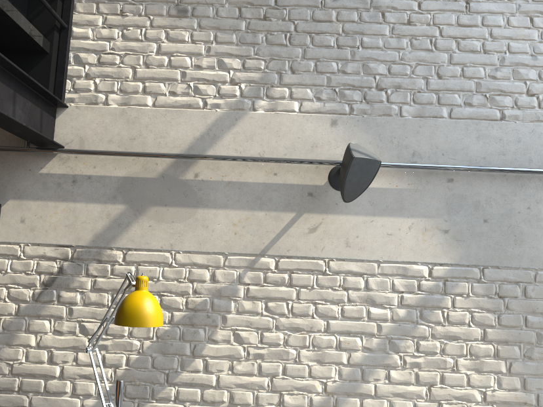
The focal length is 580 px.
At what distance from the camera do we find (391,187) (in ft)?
10.3

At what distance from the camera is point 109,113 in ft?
10.4

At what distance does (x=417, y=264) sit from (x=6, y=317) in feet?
7.20

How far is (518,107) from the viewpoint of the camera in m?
3.19

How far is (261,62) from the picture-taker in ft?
10.5

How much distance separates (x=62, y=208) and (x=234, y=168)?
0.96 m

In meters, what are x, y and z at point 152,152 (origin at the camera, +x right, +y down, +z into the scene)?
(-0.64, -0.28, 3.11)

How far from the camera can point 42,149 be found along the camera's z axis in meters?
3.10

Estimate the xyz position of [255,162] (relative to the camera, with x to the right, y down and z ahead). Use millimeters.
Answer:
(-90, -222, 3151)

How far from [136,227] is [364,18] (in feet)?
5.62

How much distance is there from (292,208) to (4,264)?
1579 millimetres

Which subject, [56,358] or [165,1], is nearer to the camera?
[56,358]

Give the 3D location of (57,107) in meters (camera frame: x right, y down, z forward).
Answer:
(-1.19, -0.54, 3.17)

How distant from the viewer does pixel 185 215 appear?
10.2 feet

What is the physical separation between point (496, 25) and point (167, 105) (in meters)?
1.88

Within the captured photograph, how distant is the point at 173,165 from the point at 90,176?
461 millimetres

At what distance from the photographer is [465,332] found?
306 cm

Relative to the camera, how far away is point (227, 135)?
317cm

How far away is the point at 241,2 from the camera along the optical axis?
10.7 feet
